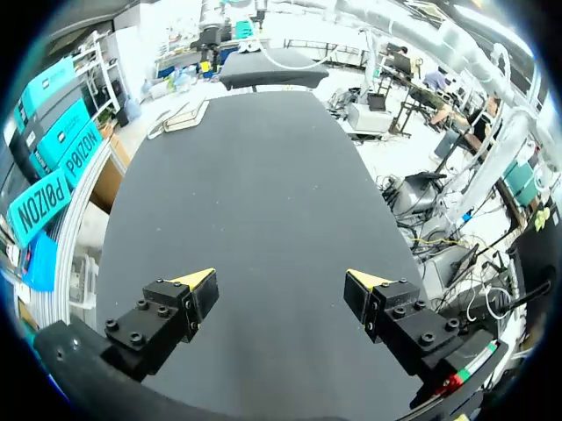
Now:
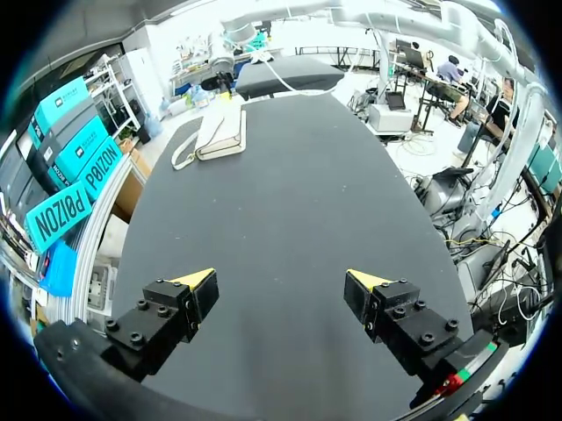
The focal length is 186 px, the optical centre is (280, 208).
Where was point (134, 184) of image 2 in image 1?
[112, 171]
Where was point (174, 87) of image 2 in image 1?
[157, 69]
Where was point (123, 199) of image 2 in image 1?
[100, 186]
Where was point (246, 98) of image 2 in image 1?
[228, 88]
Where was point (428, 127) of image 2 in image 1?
[406, 130]
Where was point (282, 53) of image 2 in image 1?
[270, 43]
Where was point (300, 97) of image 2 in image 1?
[284, 94]
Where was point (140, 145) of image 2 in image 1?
[117, 128]
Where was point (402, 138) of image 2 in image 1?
[379, 138]
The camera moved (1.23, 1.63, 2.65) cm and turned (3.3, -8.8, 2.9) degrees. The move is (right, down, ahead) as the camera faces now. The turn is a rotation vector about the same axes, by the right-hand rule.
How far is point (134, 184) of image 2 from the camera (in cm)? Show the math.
In image 1: (112, 171)
Lens distortion: too large to triangulate
Depth ≈ 86.4 cm
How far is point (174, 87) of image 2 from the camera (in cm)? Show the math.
In image 1: (157, 69)
Lens distortion: too large to triangulate
Depth ≈ 329.6 cm
